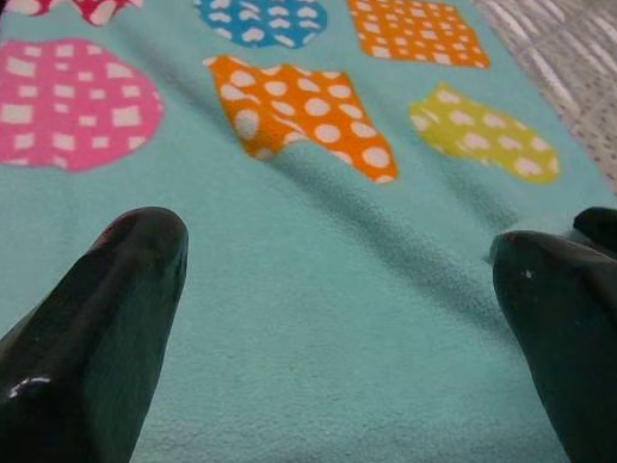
Of the spot at (383, 73) and the spot at (401, 291), the lower depth value goes to the spot at (401, 291).
The front-to-back separation from the spot at (322, 197) back to the spot at (456, 117) is 0.10 m.
The distance from the camera to the spot at (574, 127) is 0.42 m.
Between the spot at (473, 127) and the spot at (19, 304), the one lying at greater depth is the spot at (473, 127).
A string stretched from the spot at (19, 304) to the spot at (322, 197) would measure 0.17 m.
Taking depth into account, the spot at (383, 73) and the spot at (456, 117) are 0.08 m apart.
The real-world distance between the spot at (401, 291) and the spot at (574, 127) is approximately 0.28 m.
